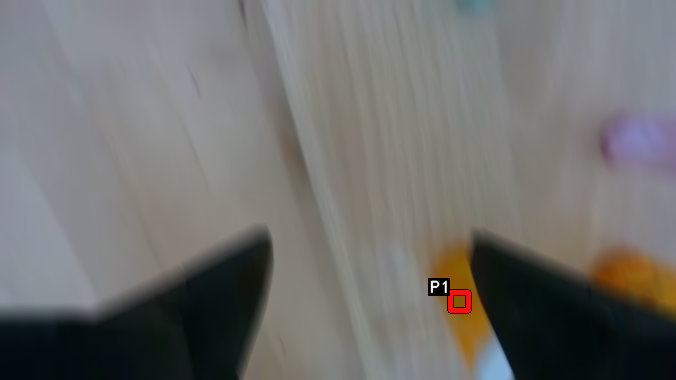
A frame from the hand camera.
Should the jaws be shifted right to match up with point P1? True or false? True.
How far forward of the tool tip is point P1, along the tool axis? 1.6in.
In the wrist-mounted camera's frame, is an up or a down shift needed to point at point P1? Down.
